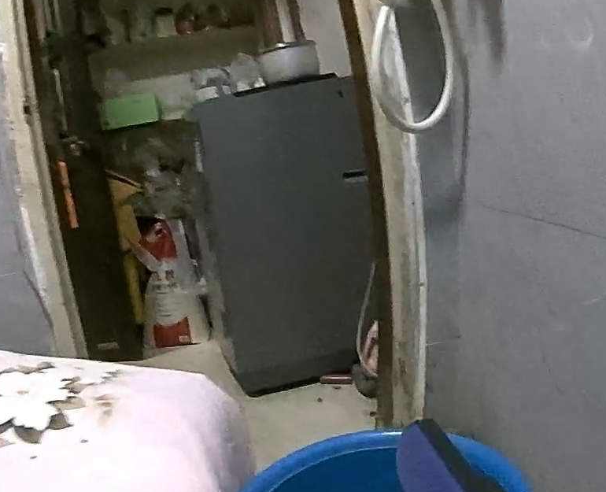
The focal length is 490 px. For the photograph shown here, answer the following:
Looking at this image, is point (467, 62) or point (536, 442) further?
point (467, 62)

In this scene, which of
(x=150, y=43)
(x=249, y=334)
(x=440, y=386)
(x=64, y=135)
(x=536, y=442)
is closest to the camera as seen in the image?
(x=536, y=442)

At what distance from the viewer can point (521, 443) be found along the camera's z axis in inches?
31.90

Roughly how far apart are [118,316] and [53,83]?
2.925ft

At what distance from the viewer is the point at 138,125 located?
6.177 ft

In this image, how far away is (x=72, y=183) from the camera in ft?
5.06

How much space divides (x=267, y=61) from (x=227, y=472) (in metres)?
1.24

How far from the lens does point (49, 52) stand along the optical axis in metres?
1.45

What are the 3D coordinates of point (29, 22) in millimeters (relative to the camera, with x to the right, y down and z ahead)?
(-520, -474, 792)

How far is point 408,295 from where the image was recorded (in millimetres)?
1021

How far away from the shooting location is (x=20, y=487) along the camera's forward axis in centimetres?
30.3

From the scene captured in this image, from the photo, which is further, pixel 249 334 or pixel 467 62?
pixel 249 334

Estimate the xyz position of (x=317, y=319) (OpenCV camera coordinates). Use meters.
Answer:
(0.044, 0.208, 1.375)

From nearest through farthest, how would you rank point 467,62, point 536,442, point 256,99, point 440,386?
point 536,442 < point 467,62 < point 440,386 < point 256,99

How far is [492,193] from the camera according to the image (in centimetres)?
85.3

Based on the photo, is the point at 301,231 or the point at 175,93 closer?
the point at 301,231

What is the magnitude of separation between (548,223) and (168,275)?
54.58 inches

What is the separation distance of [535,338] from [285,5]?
1.72 meters

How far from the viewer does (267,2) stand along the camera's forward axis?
196.3 cm

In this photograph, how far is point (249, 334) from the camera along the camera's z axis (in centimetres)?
133.3

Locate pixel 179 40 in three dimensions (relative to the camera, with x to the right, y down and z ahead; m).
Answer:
(-0.512, -0.938, 1.999)

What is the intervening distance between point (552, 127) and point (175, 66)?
179.5 centimetres

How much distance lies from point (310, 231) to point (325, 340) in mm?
325
